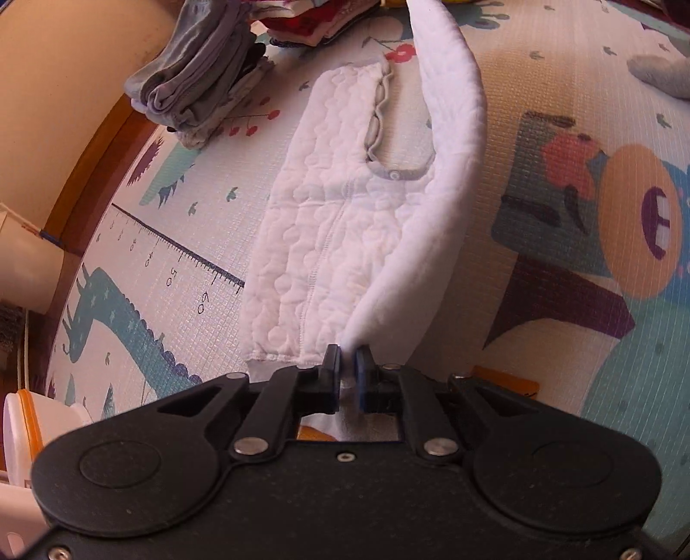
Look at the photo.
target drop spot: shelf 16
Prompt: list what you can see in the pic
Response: A black gripper, a white quilted garment, a patterned play mat, piles of folded clothes and some white containers at the left edge.

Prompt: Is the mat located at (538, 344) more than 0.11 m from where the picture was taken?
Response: yes

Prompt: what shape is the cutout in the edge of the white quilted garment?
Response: It's a rounded U shape.

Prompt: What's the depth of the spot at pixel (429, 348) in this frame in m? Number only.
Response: 0.25

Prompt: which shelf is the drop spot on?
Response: Shelf 16

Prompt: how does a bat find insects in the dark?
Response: It uses echolocation, making high-pitched calls and listening for the echoes.

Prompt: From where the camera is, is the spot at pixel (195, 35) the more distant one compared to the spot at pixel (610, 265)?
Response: yes

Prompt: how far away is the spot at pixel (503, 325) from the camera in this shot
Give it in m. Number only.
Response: 0.23

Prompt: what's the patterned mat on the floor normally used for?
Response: Giving kids a soft place to play

